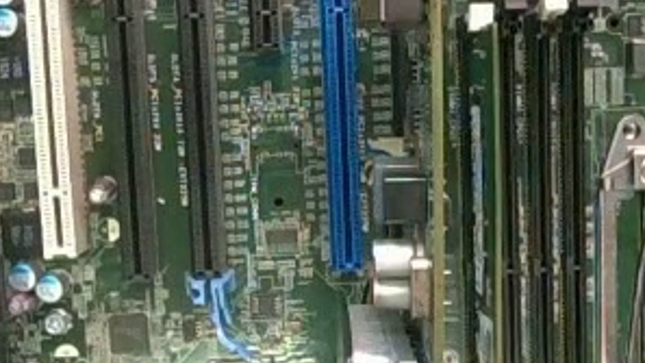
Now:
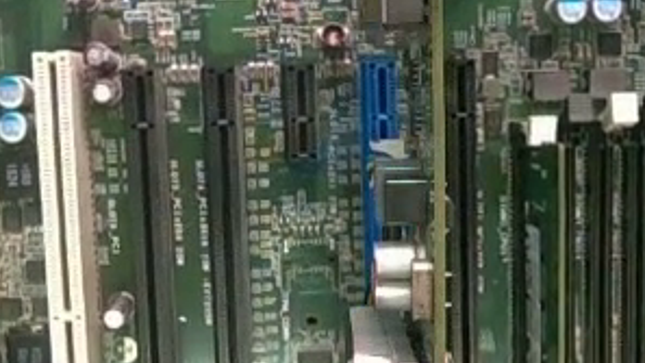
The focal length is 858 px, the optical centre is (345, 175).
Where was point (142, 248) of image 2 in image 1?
[123, 135]
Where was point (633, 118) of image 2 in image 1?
[563, 6]
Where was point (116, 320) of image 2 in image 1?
[99, 197]
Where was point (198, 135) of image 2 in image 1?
[173, 31]
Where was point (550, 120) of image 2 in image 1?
[487, 7]
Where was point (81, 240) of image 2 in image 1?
[67, 124]
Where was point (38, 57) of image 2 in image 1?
out of view
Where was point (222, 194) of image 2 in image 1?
[194, 82]
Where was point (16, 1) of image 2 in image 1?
out of view
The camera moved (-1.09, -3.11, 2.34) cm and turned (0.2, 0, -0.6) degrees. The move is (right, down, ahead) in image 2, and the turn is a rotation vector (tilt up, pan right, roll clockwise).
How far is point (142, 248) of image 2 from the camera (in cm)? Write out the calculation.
Match in image 1: (123, 135)
Lens distortion: small
Corrected for the turn = (123, 135) rotated by (-0.2, 0, 0.6) degrees = (123, 136)
Parallax in y = 136 - 248 = -112 px
Pixels from centre = 136 - 175 = -39 px
Depth = (focal length * move down - pixels from centre * move ahead) / parallax = (858 * (-3.11) - (-39) * 2.34) / (-112) = (-2668.38 - (-91.26)) / (-112) = -2577.12 / (-112) = 23.0 cm
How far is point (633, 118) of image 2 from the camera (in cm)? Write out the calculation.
Match in image 1: (563, 6)
Lens distortion: small
Corrected for the turn = (563, 6) rotated by (-0.2, 0, 0.6) degrees = (565, 11)
Parallax in y = 11 - 118 = -107 px
Pixels from centre = 11 - 175 = -164 px
Depth = (focal length * move down - pixels from centre * move ahead) / parallax = (858 * (-3.11) - (-164) * 2.34) / (-107) = (-2668.38 - (-383.76)) / (-107) = -2284.62 / (-107) = 21.4 cm
